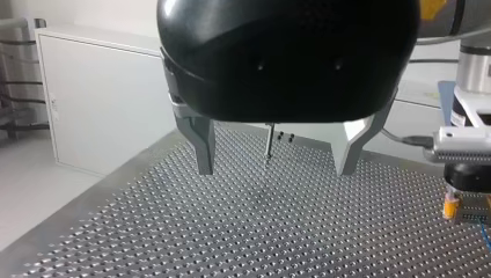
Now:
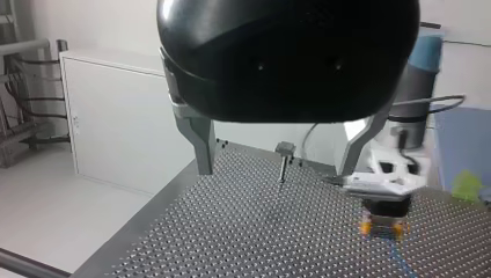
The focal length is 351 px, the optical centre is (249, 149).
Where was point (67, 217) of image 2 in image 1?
[43, 206]
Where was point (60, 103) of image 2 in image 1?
[41, 87]
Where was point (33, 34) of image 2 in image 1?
[9, 12]
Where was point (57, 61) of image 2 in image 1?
[35, 42]
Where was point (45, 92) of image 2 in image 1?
[24, 75]
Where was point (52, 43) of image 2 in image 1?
[30, 22]
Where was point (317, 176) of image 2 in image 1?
[309, 152]
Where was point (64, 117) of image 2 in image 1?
[44, 102]
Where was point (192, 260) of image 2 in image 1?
[152, 240]
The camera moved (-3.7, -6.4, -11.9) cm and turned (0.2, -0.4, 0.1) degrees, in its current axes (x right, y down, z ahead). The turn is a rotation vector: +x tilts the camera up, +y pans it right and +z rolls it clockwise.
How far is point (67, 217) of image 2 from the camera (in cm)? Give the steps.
In image 1: (43, 206)
Lens distortion: small
Corrected for the turn = (43, 206) rotated by (-0.2, 0.4, -0.1) degrees = (46, 207)
Shift in x = 46 - 67 = -21 px
Pixels from centre = 46 - 249 = -203 px
Depth = (focal length * move right - pixels from centre * move ahead) / shift = (351 * (-3.7) - (-203) * (-11.9)) / (-21) = (-1298.7 - 2415.7) / (-21) = -3714.4 / (-21) = 176.9 cm
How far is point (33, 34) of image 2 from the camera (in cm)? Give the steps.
In image 1: (9, 12)
Lens distortion: small
Corrected for the turn = (9, 12) rotated by (-0.2, 0.4, -0.1) degrees = (13, 14)
Shift in x = 13 - 33 = -20 px
Pixels from centre = 13 - 249 = -236 px
Depth = (focal length * move right - pixels from centre * move ahead) / shift = (351 * (-3.7) - (-236) * (-11.9)) / (-20) = (-1298.7 - 2808.4) / (-20) = -4107.1 / (-20) = 205.4 cm
